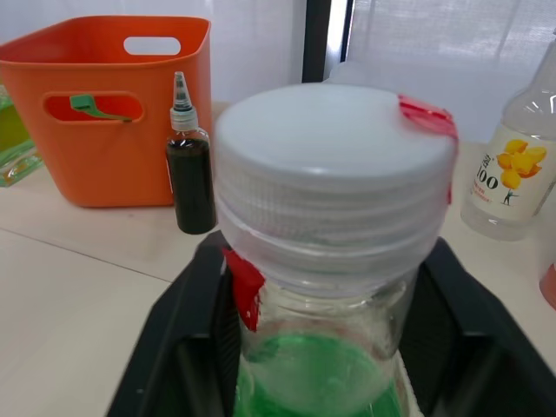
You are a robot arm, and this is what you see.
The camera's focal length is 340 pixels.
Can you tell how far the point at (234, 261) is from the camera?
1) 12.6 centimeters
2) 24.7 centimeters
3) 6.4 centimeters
3
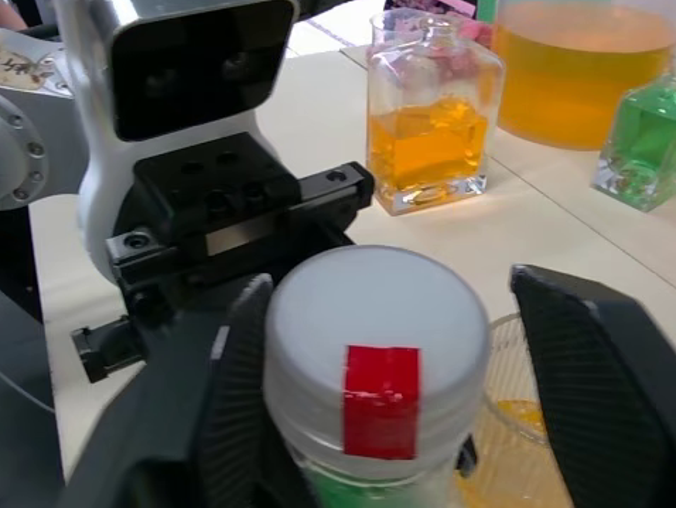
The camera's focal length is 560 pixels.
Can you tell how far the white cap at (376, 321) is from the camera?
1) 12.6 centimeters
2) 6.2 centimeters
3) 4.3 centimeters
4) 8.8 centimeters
4
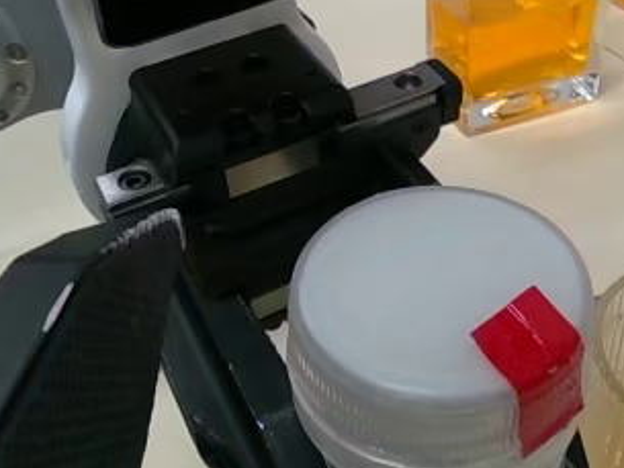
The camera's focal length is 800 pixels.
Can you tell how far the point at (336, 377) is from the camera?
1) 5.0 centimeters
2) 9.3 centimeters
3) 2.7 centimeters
2
